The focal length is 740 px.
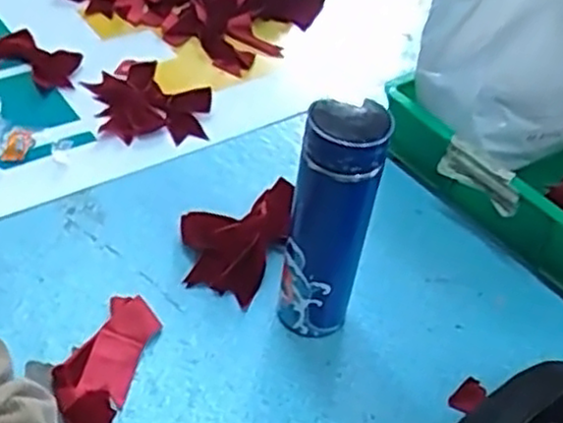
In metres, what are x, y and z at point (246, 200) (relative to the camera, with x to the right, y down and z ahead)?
(-0.037, -0.012, 0.777)

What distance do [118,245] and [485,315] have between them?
35.9cm

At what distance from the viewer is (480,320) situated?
0.692 meters

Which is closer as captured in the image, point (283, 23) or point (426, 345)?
point (426, 345)

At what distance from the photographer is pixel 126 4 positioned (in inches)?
39.93

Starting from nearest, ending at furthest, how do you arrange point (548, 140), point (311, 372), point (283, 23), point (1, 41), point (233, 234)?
point (311, 372) < point (233, 234) < point (548, 140) < point (1, 41) < point (283, 23)

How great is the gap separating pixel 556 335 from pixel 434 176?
0.210 metres

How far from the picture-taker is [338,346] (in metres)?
0.661

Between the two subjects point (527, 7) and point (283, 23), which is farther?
point (283, 23)

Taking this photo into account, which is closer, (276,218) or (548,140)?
(276,218)

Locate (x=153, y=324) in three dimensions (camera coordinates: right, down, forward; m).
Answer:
(-0.114, 0.100, 0.653)

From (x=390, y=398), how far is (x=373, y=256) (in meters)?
0.170

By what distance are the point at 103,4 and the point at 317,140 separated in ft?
1.985

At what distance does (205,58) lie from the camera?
3.178 ft

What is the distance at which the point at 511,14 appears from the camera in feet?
2.433

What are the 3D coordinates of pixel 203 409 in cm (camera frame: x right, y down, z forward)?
(-6.4, 16.2, 60.1)

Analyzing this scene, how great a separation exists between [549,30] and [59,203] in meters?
0.529

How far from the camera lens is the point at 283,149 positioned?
33.24 inches

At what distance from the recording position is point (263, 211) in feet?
2.380

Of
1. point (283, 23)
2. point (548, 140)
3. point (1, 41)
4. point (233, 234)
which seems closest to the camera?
point (233, 234)

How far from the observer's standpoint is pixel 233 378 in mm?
625

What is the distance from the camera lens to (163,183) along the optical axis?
796 mm

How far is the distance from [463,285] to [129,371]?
331mm
